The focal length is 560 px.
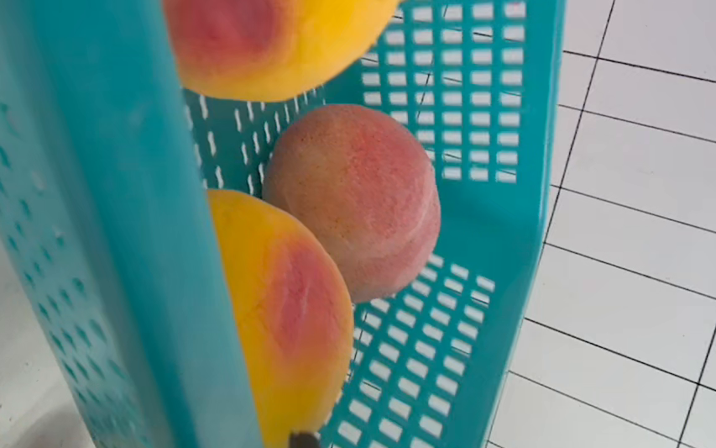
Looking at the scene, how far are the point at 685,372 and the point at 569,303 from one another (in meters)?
0.11

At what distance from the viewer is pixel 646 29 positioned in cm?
63.5

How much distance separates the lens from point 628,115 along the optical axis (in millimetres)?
650

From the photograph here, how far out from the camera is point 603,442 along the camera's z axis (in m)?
0.70

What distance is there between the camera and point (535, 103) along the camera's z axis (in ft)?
0.82

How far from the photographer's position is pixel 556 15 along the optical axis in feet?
0.74

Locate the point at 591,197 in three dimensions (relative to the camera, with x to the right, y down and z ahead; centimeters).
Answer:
(23.9, -3.3, 67.1)

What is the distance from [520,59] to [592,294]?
0.49 m

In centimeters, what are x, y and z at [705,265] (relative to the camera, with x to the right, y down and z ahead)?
(33.2, 3.0, 65.5)

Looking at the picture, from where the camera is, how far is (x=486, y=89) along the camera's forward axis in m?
0.26

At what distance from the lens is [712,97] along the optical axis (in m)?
0.63

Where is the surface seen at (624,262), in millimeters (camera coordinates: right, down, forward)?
(266, 30, 672)

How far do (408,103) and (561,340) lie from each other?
500 mm

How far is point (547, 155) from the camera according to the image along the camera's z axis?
0.876 feet

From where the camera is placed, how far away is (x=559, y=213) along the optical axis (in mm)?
680
